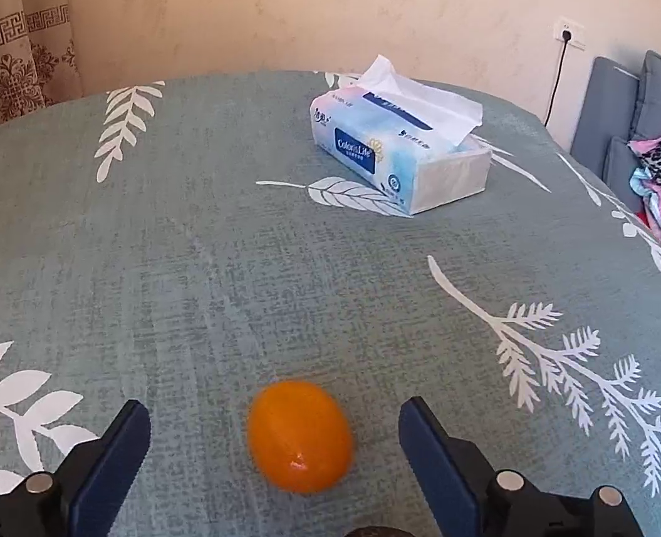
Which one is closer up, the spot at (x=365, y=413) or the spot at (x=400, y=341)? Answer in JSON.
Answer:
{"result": "spot at (x=365, y=413)"}
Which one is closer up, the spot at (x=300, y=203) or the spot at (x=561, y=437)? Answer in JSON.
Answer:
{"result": "spot at (x=561, y=437)"}
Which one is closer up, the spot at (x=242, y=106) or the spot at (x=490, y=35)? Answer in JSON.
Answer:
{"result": "spot at (x=242, y=106)"}
